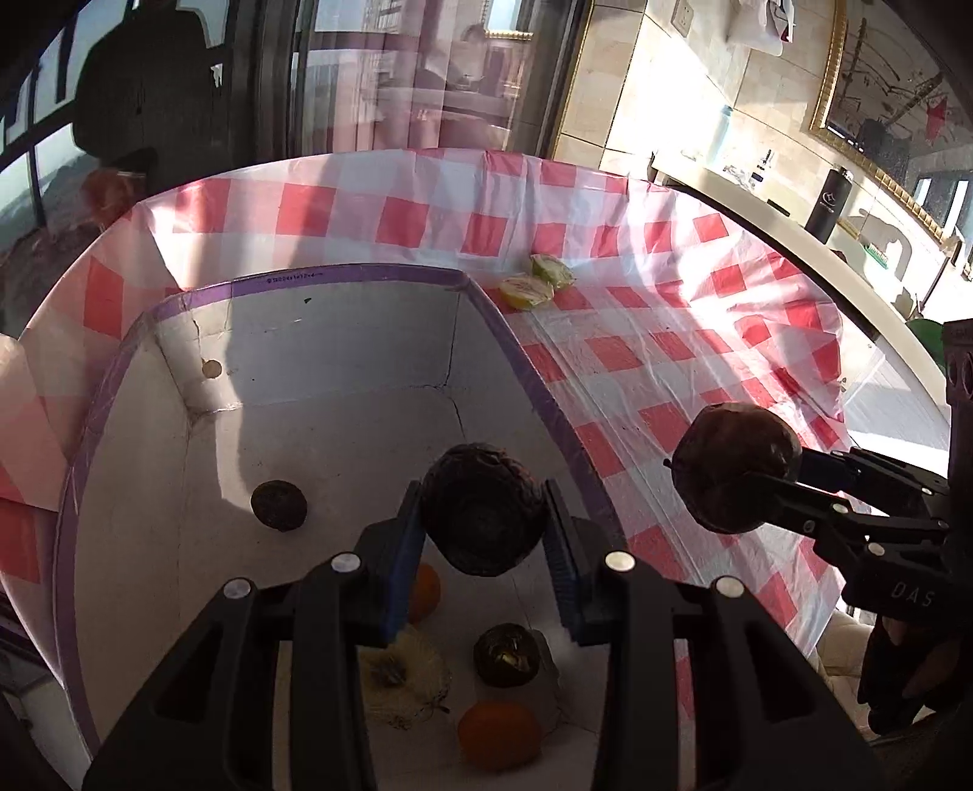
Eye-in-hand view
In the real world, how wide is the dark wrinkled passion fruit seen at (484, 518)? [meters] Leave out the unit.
0.039
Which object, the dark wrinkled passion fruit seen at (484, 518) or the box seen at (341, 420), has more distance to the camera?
box
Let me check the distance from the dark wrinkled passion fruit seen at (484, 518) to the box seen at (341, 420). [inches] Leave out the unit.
8.6
